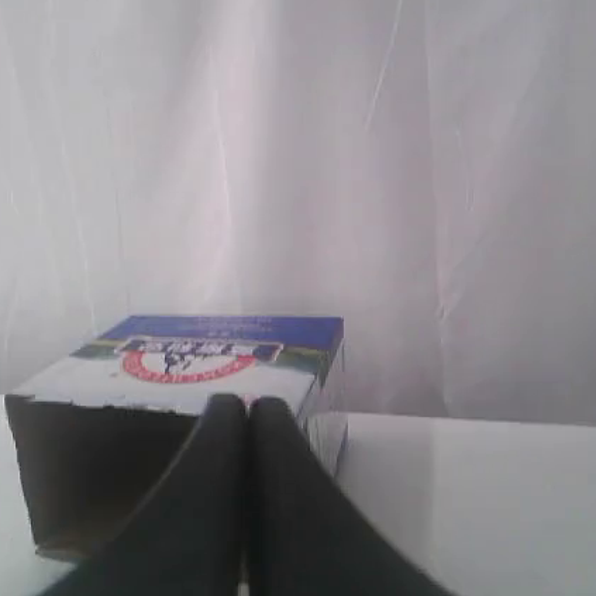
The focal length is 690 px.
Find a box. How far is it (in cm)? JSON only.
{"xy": [100, 423], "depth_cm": 55.4}
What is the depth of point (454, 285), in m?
0.803
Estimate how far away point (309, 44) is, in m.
0.780
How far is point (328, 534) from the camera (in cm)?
7.6
